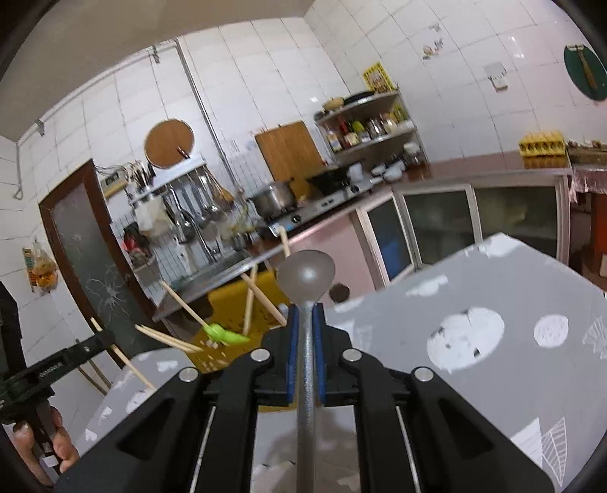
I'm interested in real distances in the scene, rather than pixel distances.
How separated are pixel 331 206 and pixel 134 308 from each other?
1530 mm

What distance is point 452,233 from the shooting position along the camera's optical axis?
115.1 cm

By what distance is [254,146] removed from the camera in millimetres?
1559

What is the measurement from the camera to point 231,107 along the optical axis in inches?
57.08

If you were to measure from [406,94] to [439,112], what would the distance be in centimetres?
30.7

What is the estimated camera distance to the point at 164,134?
126.7cm

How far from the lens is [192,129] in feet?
4.47

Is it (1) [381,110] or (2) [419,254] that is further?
(1) [381,110]

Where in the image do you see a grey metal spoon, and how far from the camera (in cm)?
[305,273], 14.4 cm

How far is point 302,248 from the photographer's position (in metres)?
1.18

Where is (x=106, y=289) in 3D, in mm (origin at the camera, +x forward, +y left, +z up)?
(1223, 1429, -290)

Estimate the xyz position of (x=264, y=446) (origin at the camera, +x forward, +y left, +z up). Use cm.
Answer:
(20.4, 4.8, -23.9)

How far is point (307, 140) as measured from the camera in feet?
5.57

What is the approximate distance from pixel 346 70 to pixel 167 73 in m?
1.57

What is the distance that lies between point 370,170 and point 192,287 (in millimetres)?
1662

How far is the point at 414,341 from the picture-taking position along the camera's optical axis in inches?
10.72

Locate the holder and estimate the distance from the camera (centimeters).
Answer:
[228, 304], 29.5 centimeters

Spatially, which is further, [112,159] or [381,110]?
[381,110]

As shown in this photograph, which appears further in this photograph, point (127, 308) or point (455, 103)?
point (127, 308)
